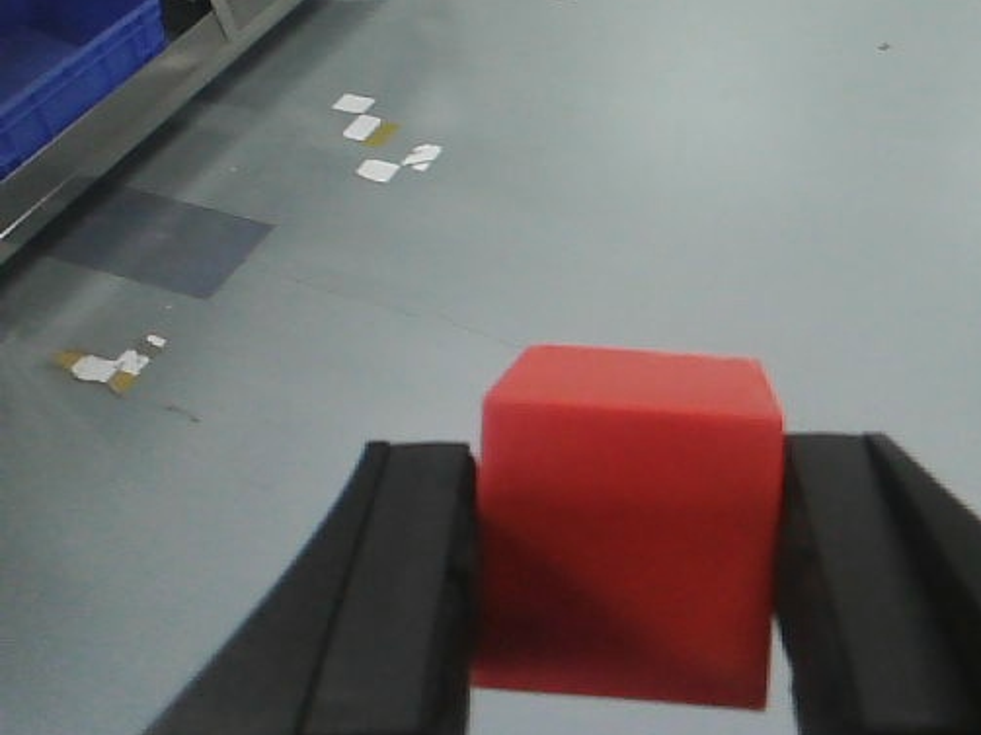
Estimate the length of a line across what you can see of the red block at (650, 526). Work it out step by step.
Real size ≈ 4.1 cm
Opposite edges: (479, 514), (775, 535)
Size in the image = √((775 − 479)² + (535 − 514)²) = 297 px
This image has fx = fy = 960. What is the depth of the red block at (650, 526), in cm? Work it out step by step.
Distance from the camera = focal length × real size ÷ size in the image = 960 × 4.1 ÷ 297 = 13.3 cm
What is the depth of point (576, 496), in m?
0.127
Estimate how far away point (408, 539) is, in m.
0.110
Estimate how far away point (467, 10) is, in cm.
196.7
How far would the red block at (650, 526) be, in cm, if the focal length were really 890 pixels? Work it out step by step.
Distance from the camera = focal length × real size ÷ size in the image = 890 × 4.1 ÷ 297 = 12.3 cm
